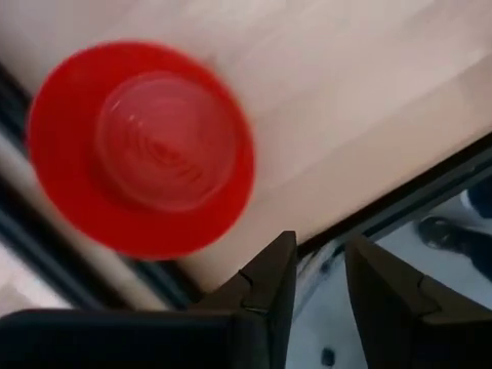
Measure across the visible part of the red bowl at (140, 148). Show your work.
Real size ≈ 12.6 cm
Opposite edges: (85, 233), (198, 64)
Size in the image = √((198 - 85)² + (233 - 64)²) = 203 px
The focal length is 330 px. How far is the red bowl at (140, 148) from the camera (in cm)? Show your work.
Distance = focal length · real size / size in the image = 330 · 12.6 / 203 = 20.5 cm
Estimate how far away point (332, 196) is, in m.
0.248
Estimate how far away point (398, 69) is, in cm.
22.0
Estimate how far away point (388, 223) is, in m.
0.253
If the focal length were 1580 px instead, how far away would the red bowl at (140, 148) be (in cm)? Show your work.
Distance = focal length · real size / size in the image = 1580 · 12.6 / 203 = 98.1 cm
